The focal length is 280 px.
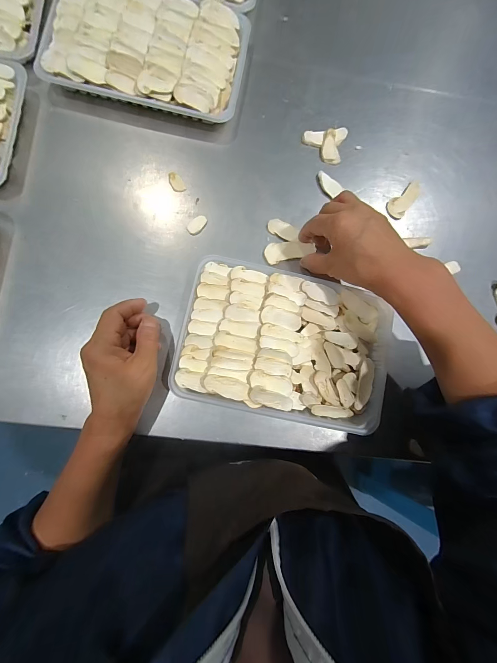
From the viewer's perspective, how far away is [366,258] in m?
0.263

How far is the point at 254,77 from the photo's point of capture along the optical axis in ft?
1.245

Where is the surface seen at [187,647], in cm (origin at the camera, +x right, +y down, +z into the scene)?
(-3.1, 15.7, 14.1)

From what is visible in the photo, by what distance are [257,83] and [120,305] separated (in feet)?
1.155

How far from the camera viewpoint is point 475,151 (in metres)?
0.391

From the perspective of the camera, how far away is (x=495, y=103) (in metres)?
0.402

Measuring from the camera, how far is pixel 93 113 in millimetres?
366

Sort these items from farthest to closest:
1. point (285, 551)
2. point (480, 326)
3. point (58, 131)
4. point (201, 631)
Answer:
point (58, 131) > point (480, 326) > point (285, 551) > point (201, 631)

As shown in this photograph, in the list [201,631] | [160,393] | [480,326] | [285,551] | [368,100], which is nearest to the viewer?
[201,631]

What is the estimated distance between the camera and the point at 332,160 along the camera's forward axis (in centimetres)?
37.4

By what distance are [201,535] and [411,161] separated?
490mm

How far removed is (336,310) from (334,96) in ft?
1.024

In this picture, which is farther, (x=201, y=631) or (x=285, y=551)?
(x=285, y=551)

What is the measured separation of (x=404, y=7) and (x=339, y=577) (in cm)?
69.7

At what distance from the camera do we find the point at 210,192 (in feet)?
1.323

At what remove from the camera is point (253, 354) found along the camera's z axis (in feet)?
1.002

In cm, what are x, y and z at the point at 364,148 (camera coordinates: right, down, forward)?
(15.6, -24.7, 38.1)

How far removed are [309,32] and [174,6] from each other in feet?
0.618

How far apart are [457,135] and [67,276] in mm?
547

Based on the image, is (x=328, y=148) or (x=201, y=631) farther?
(x=328, y=148)

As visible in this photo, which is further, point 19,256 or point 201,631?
point 19,256

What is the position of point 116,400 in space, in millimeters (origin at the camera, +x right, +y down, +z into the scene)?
(-121, 63, 257)

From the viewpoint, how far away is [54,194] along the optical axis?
1.108 feet
